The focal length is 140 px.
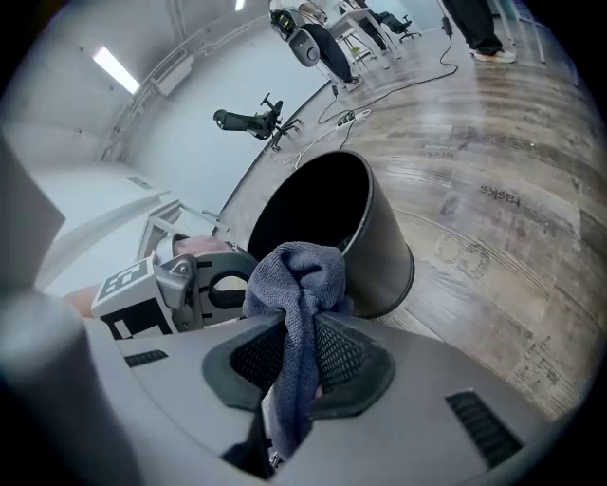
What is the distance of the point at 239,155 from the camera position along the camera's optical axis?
2.784 meters

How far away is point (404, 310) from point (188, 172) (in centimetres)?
388.1

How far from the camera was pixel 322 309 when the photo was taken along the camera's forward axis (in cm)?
10.1

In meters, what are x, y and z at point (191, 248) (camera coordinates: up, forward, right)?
(-0.007, 0.143, -0.128)

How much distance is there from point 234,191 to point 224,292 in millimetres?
3522

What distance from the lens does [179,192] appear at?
258.8 cm

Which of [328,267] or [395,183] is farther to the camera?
[395,183]

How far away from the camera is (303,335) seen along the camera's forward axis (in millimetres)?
94

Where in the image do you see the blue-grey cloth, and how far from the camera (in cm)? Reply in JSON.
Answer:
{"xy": [299, 271], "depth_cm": 10.4}

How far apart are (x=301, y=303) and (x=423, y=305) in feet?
0.891

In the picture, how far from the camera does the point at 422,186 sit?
30.0cm

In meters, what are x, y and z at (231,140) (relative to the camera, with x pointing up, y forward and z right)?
(2.192, 2.569, -1.510)

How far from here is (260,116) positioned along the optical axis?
61.35 inches

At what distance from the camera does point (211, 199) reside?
116.85 inches

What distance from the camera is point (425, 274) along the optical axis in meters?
0.233

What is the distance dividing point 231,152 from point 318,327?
364.0 cm

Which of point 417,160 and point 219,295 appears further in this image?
point 417,160

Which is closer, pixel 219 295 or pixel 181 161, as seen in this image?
pixel 219 295
